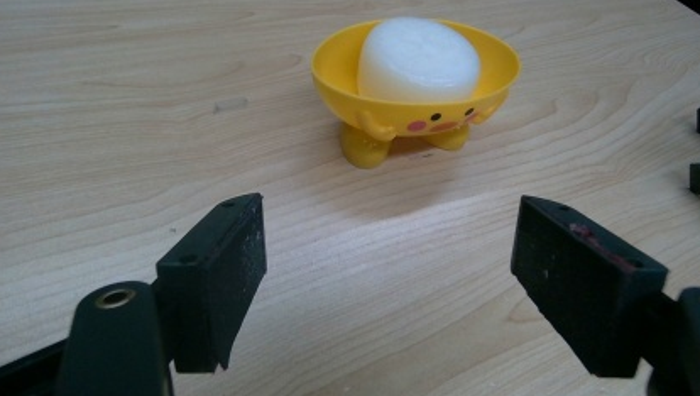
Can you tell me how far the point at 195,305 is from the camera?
0.07 m

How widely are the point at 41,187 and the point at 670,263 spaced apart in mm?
354

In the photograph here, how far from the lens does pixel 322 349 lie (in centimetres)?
16.3

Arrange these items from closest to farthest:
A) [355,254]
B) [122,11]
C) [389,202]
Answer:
[355,254] < [389,202] < [122,11]

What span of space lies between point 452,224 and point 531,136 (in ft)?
0.36

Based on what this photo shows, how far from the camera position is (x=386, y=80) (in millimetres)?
187

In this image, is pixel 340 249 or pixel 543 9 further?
pixel 543 9

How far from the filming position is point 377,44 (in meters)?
0.19

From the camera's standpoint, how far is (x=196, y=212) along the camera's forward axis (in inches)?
7.48

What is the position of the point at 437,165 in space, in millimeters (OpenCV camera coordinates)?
(56, -21, 235)

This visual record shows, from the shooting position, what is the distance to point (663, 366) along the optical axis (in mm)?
62

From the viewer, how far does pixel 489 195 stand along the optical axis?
0.745ft

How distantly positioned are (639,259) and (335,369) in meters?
0.13

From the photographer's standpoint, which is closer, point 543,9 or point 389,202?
point 389,202

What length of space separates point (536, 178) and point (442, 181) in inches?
2.69

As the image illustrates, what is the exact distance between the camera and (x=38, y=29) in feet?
0.81

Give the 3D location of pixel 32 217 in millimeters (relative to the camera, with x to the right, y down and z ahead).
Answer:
(-151, 9, 175)

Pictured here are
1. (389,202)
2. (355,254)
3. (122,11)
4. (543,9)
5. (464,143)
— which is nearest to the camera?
(355,254)

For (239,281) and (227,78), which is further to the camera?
(227,78)

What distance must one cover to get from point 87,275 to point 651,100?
1.412 feet

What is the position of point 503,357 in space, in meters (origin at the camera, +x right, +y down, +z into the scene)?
(0.072, 0.076, 0.172)

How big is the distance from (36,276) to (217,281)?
14.6 centimetres

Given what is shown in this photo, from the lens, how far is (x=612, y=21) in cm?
39.6
